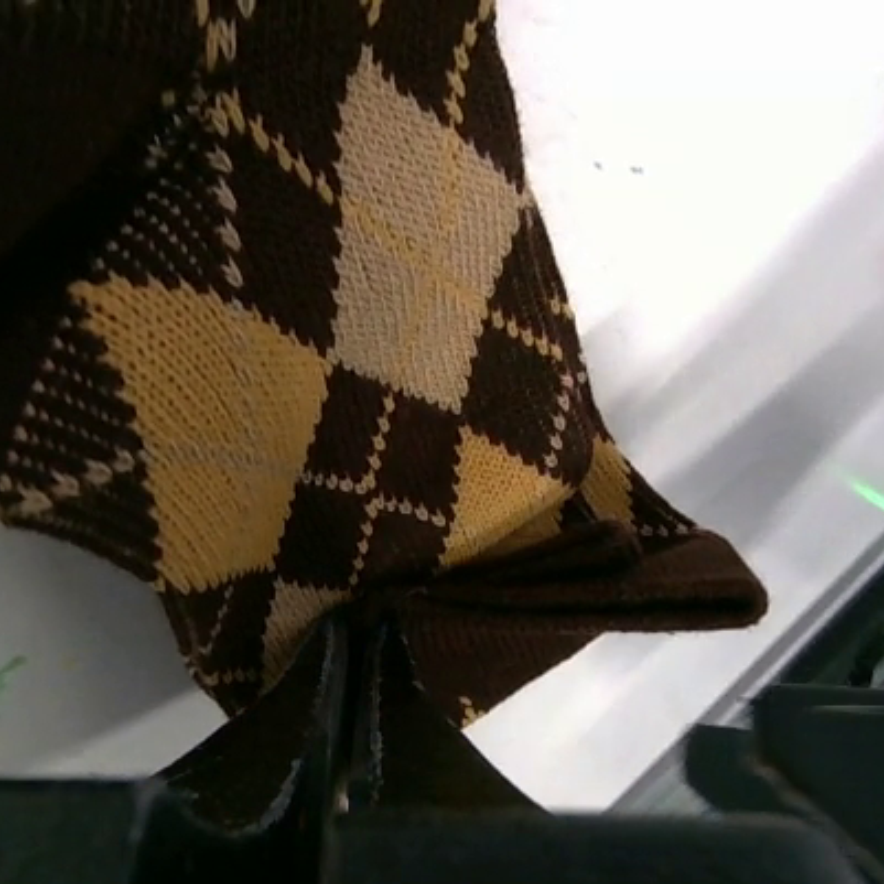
### What's the fingertip-to-target distance if the target is the fabric near (265, 369), in meters? A rough figure will do.
0.06 metres

